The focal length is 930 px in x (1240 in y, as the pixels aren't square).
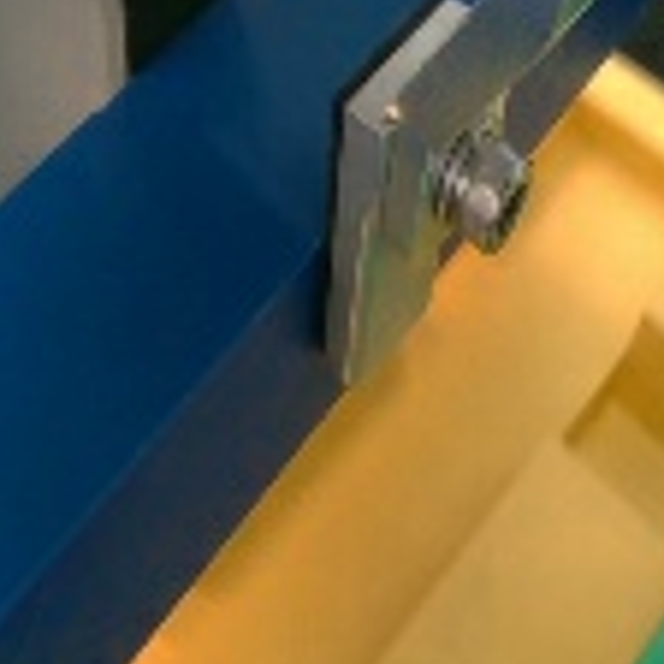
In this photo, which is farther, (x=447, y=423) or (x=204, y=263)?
(x=447, y=423)

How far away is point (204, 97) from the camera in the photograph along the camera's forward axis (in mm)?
134

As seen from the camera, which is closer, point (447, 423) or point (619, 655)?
point (619, 655)

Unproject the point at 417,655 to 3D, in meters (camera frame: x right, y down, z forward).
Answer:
(0.015, 0.044, 0.169)

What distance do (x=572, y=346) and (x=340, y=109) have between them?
11.9 centimetres

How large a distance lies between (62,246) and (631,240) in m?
0.153

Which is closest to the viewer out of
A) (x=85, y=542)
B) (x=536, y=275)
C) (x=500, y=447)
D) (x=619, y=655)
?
(x=85, y=542)

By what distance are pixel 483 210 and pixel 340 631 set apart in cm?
8.9

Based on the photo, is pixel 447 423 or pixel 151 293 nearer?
pixel 151 293

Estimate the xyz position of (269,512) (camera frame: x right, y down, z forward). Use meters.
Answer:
(-0.013, 0.029, 0.193)

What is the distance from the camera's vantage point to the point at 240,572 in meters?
0.186

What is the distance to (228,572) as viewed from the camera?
186 millimetres

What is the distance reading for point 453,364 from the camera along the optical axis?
0.694 feet

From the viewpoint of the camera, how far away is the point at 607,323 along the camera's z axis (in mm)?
219

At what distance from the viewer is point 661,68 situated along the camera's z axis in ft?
0.999

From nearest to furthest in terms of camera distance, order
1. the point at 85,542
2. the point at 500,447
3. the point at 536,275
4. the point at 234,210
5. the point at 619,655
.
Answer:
the point at 85,542 < the point at 234,210 < the point at 619,655 < the point at 500,447 < the point at 536,275

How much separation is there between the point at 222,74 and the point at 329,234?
0.029 metres

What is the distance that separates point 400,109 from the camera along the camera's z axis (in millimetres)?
108

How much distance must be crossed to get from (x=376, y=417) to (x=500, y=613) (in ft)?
0.149

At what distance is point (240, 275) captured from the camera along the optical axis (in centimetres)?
11.9

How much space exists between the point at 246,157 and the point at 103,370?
0.032m

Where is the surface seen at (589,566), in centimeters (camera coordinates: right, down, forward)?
(4.8, 3.3, 17.8)

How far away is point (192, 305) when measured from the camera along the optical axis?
0.382 feet
